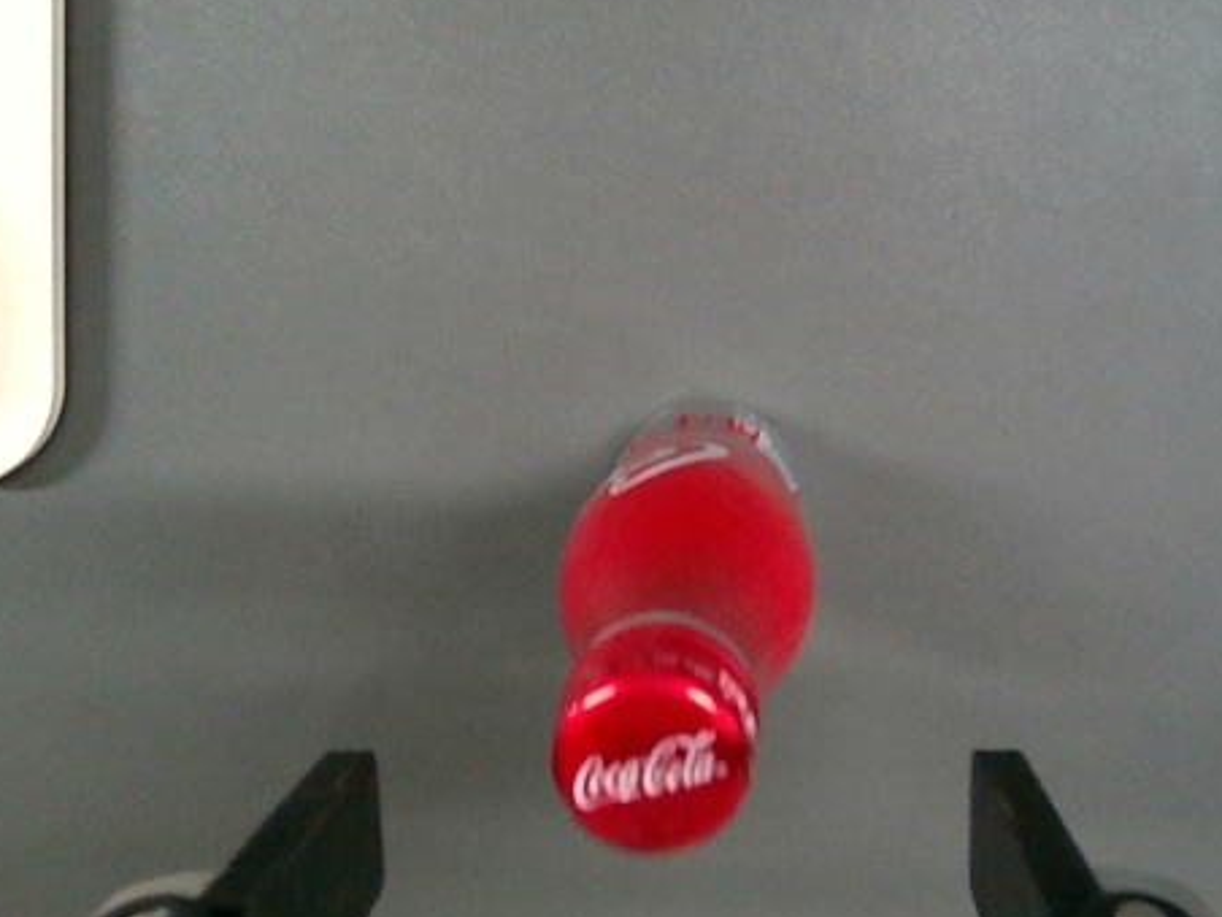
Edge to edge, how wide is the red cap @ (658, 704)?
2.5 centimetres

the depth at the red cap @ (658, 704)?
13.1 centimetres

